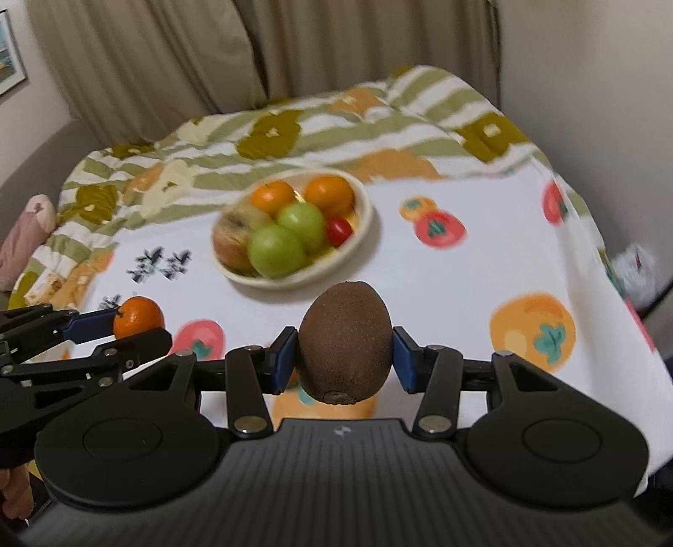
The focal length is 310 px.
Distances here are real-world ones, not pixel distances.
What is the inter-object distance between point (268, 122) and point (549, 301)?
1.027 metres

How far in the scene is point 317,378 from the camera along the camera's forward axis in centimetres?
11.9

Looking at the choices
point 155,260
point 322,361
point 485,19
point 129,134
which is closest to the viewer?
point 322,361

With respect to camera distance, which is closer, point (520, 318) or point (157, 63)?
point (520, 318)

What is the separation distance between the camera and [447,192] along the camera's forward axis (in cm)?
38.6

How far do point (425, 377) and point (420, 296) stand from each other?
0.202m

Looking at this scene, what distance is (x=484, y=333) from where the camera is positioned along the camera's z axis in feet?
0.825

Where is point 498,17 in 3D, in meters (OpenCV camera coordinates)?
(0.655, -0.997, 0.880)

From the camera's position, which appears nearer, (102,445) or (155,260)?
(102,445)

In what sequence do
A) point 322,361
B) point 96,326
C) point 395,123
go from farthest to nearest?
point 395,123 → point 96,326 → point 322,361

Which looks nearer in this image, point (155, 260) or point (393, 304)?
point (393, 304)

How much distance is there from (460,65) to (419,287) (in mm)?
1315

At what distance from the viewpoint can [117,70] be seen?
1.043 meters

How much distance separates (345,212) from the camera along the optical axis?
0.381m

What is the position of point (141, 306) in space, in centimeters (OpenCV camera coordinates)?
(-12.2, 2.9, 16.4)

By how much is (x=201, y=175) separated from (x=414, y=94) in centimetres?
76.7

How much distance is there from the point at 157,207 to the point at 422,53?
1.223 m

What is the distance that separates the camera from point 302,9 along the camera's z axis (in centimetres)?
96.3

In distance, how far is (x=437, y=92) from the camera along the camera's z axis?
0.915 metres

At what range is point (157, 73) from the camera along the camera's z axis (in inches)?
42.50

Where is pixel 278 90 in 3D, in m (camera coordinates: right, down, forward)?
(-0.265, -0.721, 1.193)

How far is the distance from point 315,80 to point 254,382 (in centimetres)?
140.6

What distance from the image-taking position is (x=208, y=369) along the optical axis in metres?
0.088
